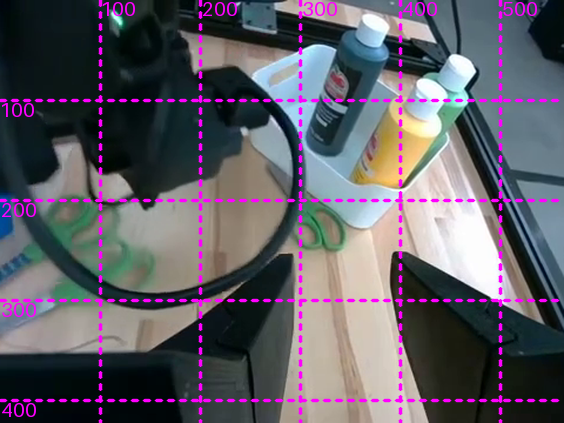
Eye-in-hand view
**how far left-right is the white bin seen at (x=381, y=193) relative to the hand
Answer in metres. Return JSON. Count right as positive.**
{"right_m": 0.052}

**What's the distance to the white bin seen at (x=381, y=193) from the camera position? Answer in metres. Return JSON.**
{"value_m": 0.361}

